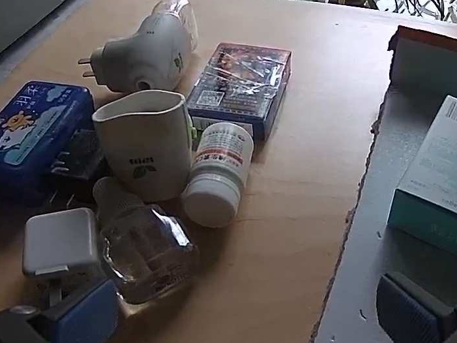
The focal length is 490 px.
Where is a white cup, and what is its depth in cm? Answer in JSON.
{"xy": [146, 152], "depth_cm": 25.8}
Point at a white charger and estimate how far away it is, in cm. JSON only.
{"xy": [61, 240], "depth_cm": 23.4}
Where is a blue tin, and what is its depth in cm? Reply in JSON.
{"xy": [25, 143], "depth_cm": 28.2}
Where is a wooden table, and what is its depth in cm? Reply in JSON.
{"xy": [276, 296], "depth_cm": 24.1}
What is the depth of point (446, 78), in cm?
34.3
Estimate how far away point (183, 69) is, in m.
0.36
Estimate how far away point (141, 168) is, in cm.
26.1
